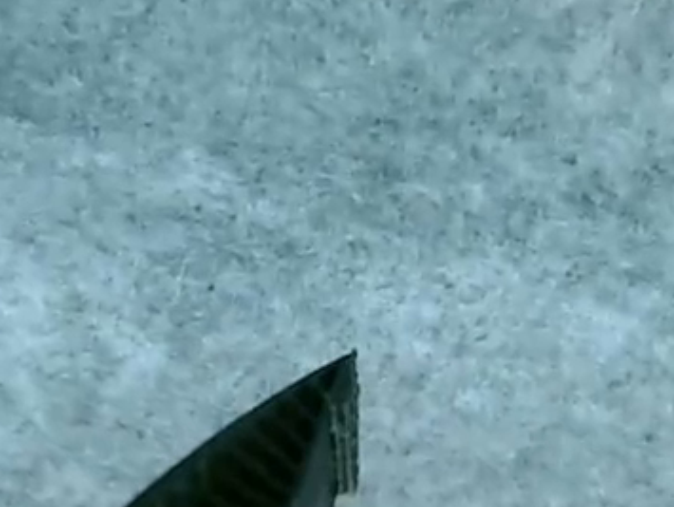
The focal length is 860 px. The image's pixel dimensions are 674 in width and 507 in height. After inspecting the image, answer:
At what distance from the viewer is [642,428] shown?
0.13m

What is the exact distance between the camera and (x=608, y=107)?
118 mm

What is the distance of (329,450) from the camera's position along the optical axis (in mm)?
116

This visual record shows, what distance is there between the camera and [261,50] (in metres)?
0.12

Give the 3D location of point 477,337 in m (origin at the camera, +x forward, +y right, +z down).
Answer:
(0.130, 0.021, 0.013)

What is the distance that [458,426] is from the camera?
0.13 m

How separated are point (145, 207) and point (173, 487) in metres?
0.04

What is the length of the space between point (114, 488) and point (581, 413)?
76mm

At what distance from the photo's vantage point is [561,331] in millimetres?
128

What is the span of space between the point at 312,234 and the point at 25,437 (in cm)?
5.7

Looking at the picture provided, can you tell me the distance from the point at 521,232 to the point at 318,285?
31mm

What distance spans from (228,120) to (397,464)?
0.06 metres

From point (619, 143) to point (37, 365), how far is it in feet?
0.31

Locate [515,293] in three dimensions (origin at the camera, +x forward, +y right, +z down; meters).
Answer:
(0.127, 0.027, 0.006)

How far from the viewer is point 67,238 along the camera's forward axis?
0.430 ft

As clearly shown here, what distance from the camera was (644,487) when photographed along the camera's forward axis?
0.442 ft

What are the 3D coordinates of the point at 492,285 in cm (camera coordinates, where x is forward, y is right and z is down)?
(12.7, 2.3, 0.5)

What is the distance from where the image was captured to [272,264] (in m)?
0.13
